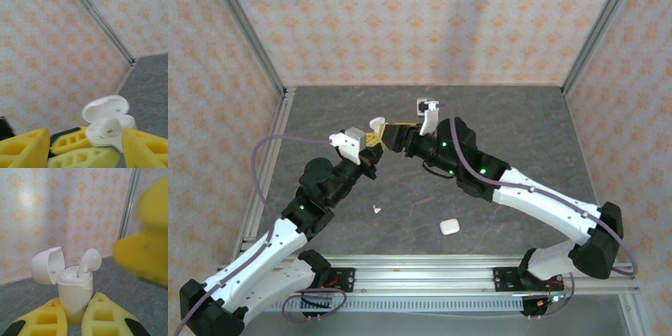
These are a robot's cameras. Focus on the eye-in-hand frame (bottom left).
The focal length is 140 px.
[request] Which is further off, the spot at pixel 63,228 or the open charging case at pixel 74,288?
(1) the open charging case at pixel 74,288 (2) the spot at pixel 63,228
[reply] (2)
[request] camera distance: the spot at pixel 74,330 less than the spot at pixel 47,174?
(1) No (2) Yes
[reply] (2)
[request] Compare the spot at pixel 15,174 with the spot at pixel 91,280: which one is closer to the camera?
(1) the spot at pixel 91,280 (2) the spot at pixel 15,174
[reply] (1)
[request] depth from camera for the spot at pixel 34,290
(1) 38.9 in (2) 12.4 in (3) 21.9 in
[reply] (3)
